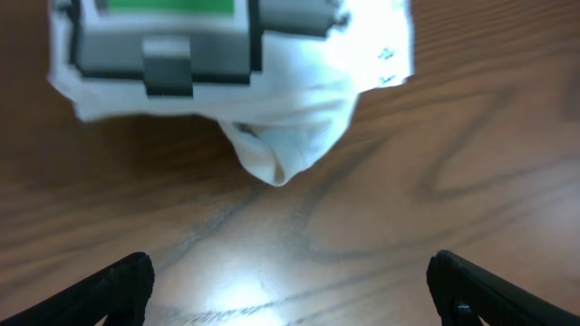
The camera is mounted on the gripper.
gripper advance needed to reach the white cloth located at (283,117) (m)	0.081
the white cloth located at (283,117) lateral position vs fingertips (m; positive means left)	0.004
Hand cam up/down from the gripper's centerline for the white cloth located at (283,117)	up
